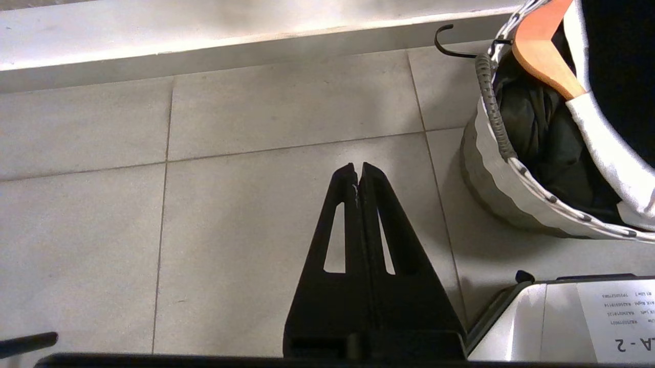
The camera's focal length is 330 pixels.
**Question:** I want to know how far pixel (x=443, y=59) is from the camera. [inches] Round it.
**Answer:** roughly 32 in

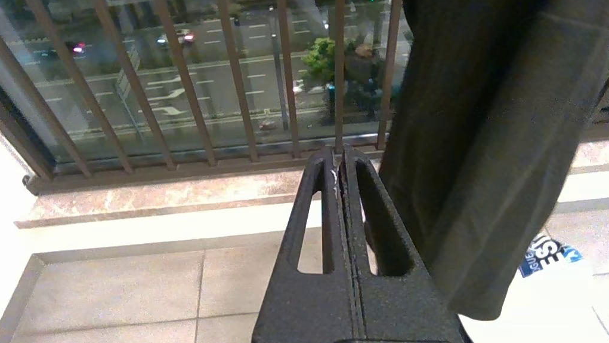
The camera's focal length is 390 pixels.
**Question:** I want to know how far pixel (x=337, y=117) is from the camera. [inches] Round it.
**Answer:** roughly 43 in

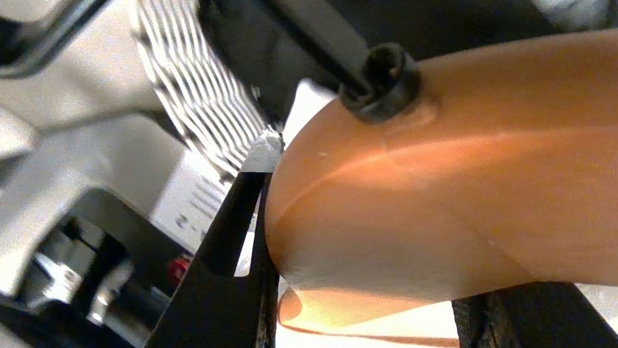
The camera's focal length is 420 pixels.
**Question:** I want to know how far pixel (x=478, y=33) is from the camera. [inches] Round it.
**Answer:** roughly 10 in

